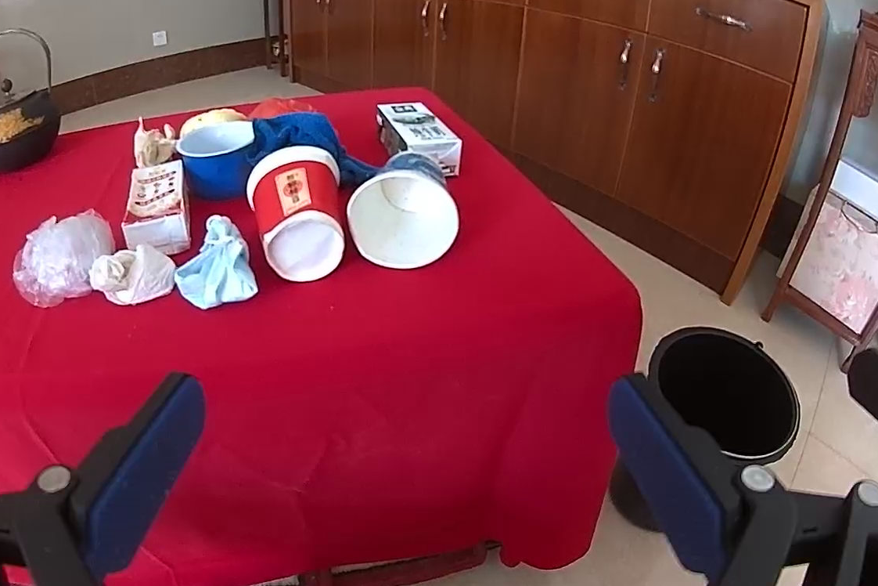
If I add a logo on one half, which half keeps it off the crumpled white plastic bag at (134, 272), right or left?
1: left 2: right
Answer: 2: right
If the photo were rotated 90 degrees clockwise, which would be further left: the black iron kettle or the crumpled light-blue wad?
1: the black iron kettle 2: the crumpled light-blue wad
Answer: 2: the crumpled light-blue wad
